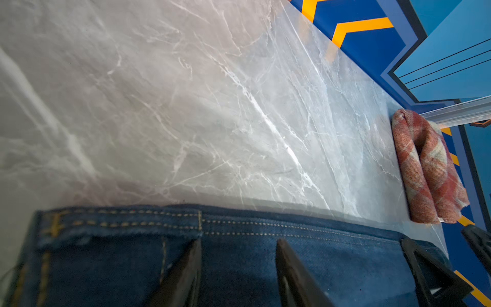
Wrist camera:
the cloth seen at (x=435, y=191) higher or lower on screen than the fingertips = higher
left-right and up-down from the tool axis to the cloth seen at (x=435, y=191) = right: 356mm and down: 112mm
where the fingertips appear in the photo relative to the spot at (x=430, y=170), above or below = below
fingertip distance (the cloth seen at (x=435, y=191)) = 414mm
